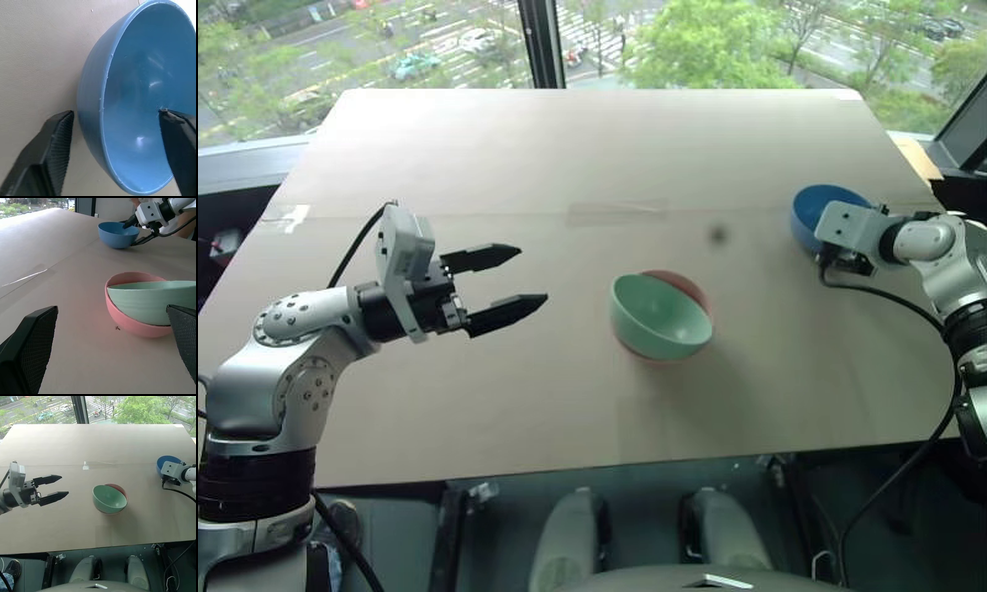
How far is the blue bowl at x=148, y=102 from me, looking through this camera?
0.169 meters.
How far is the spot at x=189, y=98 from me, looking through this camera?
0.156 meters.
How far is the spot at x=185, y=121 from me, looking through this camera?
0.074 meters.
